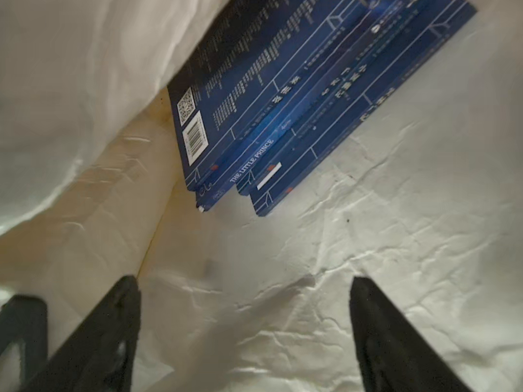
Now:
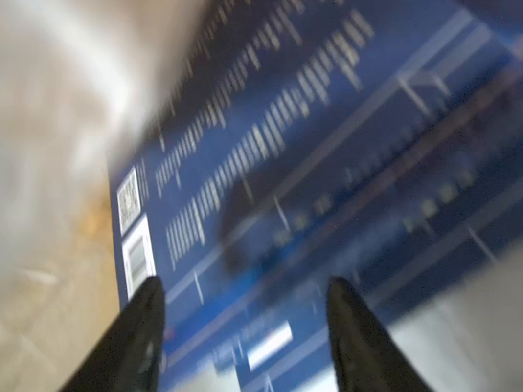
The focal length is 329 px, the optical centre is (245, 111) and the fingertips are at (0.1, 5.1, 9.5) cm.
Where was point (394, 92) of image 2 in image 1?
[323, 24]
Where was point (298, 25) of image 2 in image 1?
out of view
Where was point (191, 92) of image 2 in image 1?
[229, 36]
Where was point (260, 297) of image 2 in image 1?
[265, 134]
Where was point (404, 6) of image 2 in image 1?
out of view
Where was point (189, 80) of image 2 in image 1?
[228, 30]
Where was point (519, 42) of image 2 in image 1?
[372, 2]
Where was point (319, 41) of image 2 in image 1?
[297, 3]
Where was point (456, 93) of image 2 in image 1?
[349, 23]
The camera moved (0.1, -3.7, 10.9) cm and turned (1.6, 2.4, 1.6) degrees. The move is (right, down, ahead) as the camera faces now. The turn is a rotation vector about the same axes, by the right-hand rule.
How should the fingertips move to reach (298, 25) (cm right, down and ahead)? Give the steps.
In image 1: out of view, so can't triangulate
Depth by eye ≈ 11.3 cm
Right of the camera ≈ 1.8 cm
Down from the camera ≈ -2.8 cm
Offset = (right, down, depth) - fingertips = (1.8, -2.8, 11.3) - (0.1, 5.1, 9.5) = (1.7, -7.9, 1.8) cm
Would the fingertips close on that exact spot? no
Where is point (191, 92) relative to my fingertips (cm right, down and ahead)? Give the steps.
In image 1: (229, 36)
Lens distortion: small, but non-square pixels can throw off triangulation
Depth by eye ≈ 15.3 cm
Right of the camera = (x - centre x) * depth / focal length = (191 - 245) * 15.3 / 329 = -2.5 cm
Down from the camera = (y - centre y) * depth / focal length = (92 - 111) * 15.3 / 329 = -0.9 cm
Offset = (right, down, depth) - fingertips = (-2.5, -0.9, 15.3) - (0.1, 5.1, 9.5) = (-2.6, -6.0, 5.8) cm
Would the fingertips close on that exact spot? no
